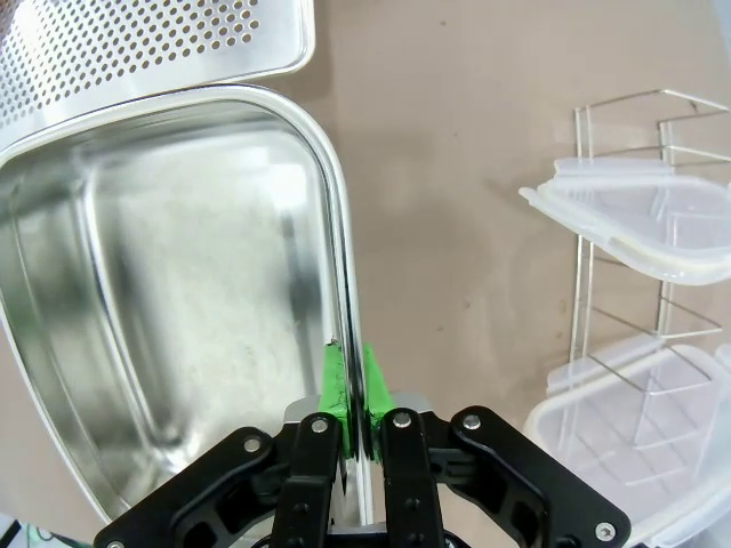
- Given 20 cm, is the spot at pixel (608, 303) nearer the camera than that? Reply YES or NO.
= NO
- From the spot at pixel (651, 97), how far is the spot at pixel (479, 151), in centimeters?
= 17.1
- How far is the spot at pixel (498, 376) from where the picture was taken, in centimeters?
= 30.4
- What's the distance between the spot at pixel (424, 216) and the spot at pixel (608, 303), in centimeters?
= 16.5
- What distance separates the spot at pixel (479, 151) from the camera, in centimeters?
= 28.0
